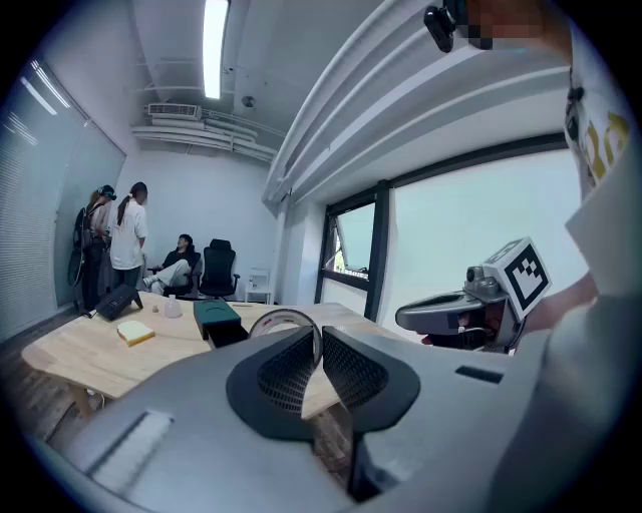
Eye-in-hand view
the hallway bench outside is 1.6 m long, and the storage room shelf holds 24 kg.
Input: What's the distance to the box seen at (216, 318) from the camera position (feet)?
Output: The depth of the box seen at (216, 318) is 1.6 feet.
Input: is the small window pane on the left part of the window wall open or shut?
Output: tilted open
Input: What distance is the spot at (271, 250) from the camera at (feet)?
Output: The camera is separated from the spot at (271, 250) by 9.2 feet.
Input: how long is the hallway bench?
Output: the hallway bench is 1.6 m long.
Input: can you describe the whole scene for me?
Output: it's a wide fisheye view of a white office-like room, with a gripper's dark, ridged fingers in the foreground. a light wooden table holds a dark green box, a yellow item and a few other things, and three people are over by the far wall, one of them seated. on the right, someone close to the camera is by another device with a black and white marker on it.
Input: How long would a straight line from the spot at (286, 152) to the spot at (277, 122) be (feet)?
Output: The real-world distance between the spot at (286, 152) and the spot at (277, 122) is approximately 4.6 feet.
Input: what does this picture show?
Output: a gripper's view of a wooden table with assorted items in a bright room, with a few people in the background.
